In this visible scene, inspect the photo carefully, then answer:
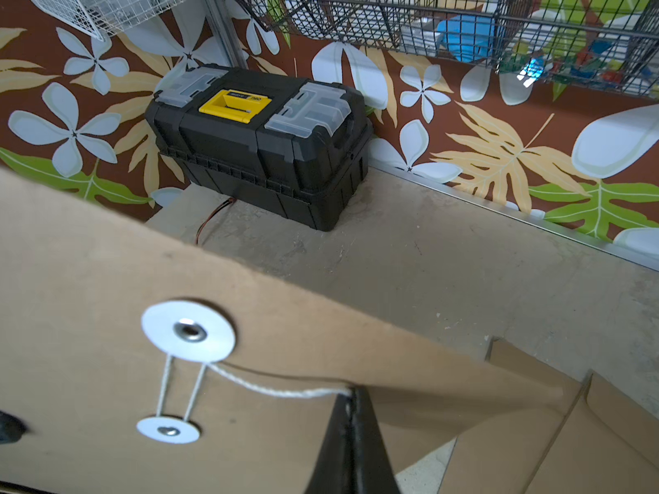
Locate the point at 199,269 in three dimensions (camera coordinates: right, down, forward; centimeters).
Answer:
(-2.9, 0.5, 6.5)

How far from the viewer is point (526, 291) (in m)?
0.41

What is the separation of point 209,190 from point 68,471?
1.881 ft

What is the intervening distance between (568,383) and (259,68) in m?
0.83

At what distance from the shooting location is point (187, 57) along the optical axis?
63.6 centimetres

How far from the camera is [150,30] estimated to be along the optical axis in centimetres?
56.6

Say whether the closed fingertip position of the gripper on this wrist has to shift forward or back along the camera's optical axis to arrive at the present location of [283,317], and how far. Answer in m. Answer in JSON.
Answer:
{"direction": "back", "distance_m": 0.023}

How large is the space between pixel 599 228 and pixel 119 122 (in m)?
0.92

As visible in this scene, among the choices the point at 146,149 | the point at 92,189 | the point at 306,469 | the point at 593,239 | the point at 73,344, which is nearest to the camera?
the point at 73,344

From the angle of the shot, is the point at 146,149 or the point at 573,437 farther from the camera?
the point at 146,149

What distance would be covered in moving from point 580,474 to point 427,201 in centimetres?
41.8

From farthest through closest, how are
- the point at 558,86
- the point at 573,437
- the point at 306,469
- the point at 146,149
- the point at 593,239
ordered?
the point at 146,149, the point at 593,239, the point at 558,86, the point at 573,437, the point at 306,469

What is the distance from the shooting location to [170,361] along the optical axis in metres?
0.09

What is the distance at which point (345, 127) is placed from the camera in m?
0.46

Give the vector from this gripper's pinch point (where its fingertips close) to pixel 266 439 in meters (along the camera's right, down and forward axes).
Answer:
(-0.033, 0.024, 0.022)

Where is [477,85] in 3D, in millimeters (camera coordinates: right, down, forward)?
(234, -237, 419)

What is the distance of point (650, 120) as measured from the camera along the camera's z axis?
12.65 inches

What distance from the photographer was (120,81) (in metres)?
0.56

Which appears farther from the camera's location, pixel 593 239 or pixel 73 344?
pixel 593 239

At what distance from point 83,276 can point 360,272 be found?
429mm

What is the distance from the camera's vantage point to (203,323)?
0.07 m

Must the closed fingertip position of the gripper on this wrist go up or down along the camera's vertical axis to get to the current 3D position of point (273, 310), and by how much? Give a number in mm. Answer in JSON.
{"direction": "up", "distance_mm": 36}

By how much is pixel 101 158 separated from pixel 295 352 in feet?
2.28

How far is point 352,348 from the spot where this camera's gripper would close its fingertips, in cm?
3.1

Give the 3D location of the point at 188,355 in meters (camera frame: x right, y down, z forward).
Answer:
(-0.040, 0.029, 0.082)

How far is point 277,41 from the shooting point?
1.987 feet

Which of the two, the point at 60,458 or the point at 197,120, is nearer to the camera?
the point at 60,458
